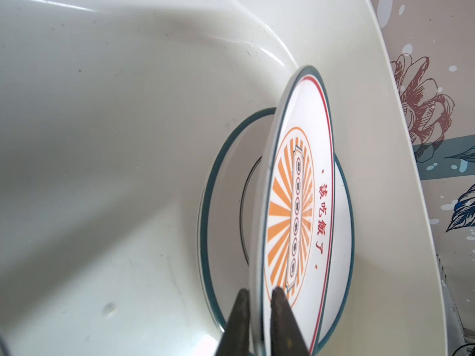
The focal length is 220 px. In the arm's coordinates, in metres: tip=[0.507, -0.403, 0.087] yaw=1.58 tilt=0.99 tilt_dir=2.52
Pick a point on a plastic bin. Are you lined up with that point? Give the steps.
Plastic bin: at (115, 114)
Spot straight below the gripper: (190, 281)
Error right in the image ≈ -0.052 m
Error up in the image ≈ 0.082 m
Image right, in the arm's axes = (cos(yaw), sin(yaw)) = (cos(1.58), sin(1.58)) = (-0.009, 1.000)
Image up, in the arm's axes = (-sin(yaw), cos(yaw)) = (-1.000, -0.009)
Move = error right × image right + error up × image up = -0.052 × (-0.009, 1.000) + 0.082 × (-1.000, -0.009) = (-0.082, -0.053) m
Target = tip + move = (0.507, -0.403) + (-0.082, -0.053) = (0.425, -0.456) m
Length of the move = √((-0.082)² + (-0.053)²) = 0.098 m
Lined up (within 0.02 m)? 0.098 ≥ 0.02, so no
